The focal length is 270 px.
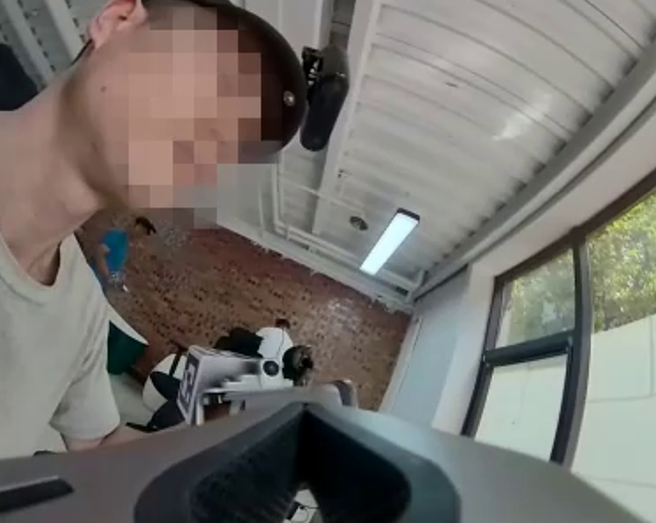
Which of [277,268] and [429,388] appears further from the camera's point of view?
[277,268]

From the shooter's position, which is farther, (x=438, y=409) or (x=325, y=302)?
(x=325, y=302)

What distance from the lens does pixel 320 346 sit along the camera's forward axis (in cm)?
320.9

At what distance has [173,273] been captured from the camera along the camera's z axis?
3225 millimetres

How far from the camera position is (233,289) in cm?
330.0

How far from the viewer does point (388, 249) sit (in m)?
2.534

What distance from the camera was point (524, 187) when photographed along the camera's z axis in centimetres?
182.2

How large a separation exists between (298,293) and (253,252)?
2.814ft

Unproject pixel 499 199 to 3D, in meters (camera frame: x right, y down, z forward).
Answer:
(1.450, -0.519, 2.027)

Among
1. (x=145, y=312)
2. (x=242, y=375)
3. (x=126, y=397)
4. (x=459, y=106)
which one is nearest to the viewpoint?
(x=242, y=375)

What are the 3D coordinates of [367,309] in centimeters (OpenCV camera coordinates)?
(53.5, 63.3, 349.1)

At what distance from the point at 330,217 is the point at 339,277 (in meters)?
0.863

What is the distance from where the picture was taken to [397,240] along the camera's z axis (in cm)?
237.0

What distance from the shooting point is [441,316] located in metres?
2.635

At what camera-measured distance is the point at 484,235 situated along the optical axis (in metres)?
2.243

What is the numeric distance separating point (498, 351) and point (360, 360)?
1.706m

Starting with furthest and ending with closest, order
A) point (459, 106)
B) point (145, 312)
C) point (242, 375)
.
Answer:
point (145, 312) → point (459, 106) → point (242, 375)

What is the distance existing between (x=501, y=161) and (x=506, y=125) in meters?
0.292

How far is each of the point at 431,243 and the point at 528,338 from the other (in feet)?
4.656

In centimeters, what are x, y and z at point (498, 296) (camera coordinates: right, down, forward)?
(160.5, 32.0, 228.4)

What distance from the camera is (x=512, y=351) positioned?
5.727 ft

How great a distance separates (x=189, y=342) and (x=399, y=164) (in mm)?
3055

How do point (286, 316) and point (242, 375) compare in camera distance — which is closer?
point (242, 375)
